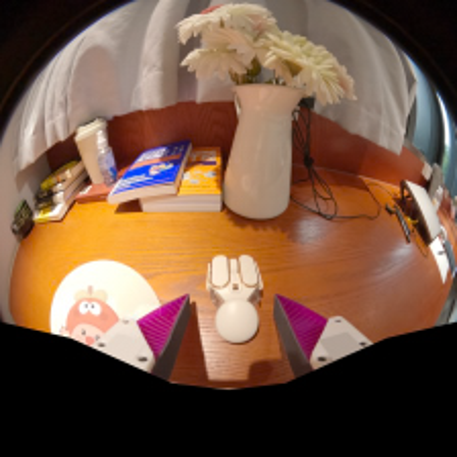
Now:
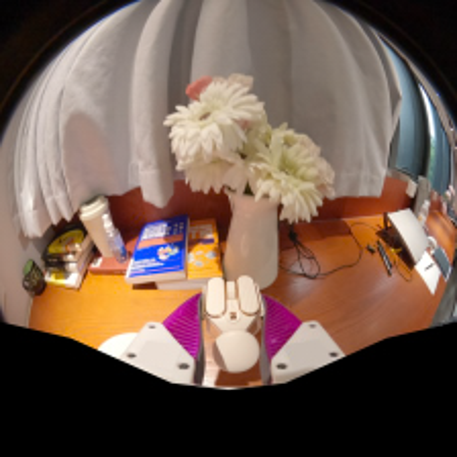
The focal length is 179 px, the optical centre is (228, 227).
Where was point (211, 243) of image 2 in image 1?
[212, 165]
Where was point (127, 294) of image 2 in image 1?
[108, 219]
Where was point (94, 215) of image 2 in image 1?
[89, 133]
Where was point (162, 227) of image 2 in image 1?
[160, 151]
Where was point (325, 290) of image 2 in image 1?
[343, 235]
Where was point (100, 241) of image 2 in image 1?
[92, 164]
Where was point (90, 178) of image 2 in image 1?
[92, 99]
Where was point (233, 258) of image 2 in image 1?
[236, 170]
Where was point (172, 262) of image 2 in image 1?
[163, 175]
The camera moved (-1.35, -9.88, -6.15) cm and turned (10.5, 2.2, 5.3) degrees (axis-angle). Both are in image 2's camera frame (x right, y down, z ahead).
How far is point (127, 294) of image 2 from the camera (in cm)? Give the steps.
In image 1: (108, 219)
Lens distortion: too large to triangulate
Depth ≈ 34.9 cm
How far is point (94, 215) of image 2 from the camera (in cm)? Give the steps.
In image 1: (89, 133)
Lens distortion: too large to triangulate
Depth ≈ 32.8 cm
